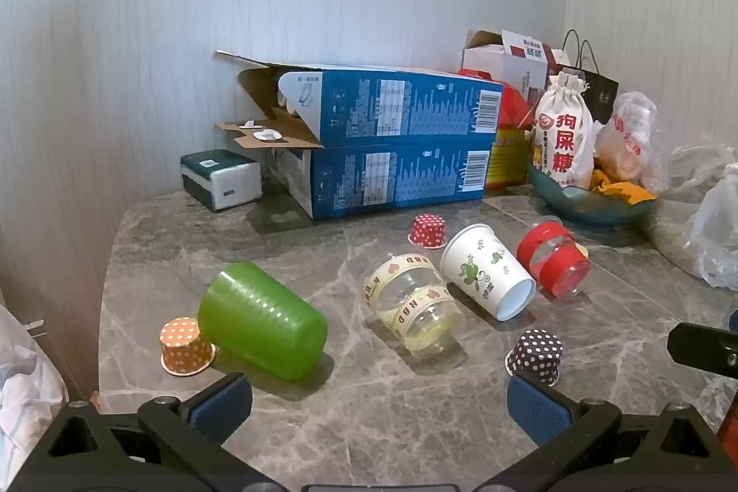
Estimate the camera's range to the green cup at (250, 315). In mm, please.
Roughly 268 mm.
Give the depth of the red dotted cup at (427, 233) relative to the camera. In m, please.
Roughly 0.482 m.
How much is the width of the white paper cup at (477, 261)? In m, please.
Roughly 0.058 m.
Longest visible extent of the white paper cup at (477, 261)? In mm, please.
Roughly 97 mm.
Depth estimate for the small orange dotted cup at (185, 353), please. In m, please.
Roughly 0.280 m.
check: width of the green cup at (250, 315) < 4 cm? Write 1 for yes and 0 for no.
0
